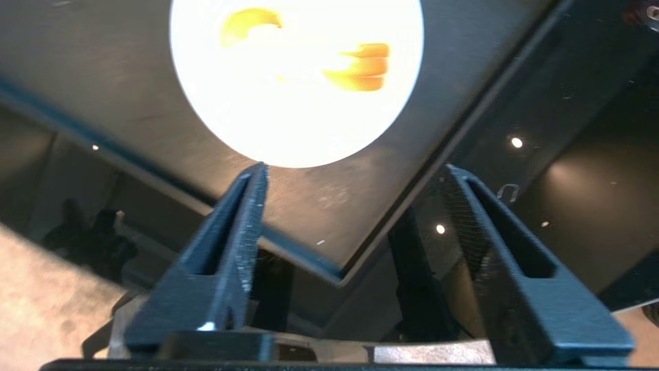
[INFO] 3D distance between the scraps at (360, 66) and the dish at (296, 77): 0.037 meters
[INFO] pixel (20, 264)–pixel (536, 169) distance: 1.147 meters
[INFO] nearest pick (pixel (536, 169), the scraps at (360, 66)): The scraps at (360, 66)
[INFO] farther object (pixel (101, 298) | the dish at (296, 77)): Pixel (101, 298)
[INFO] pixel (133, 62) camera range: 0.211 meters
[INFO] pixel (30, 19) distance from lens: 0.206 meters
[INFO] farther from lens, pixel (404, 111) or pixel (20, 264): Pixel (20, 264)
[INFO] pixel (244, 100) distance from lens: 0.187 meters
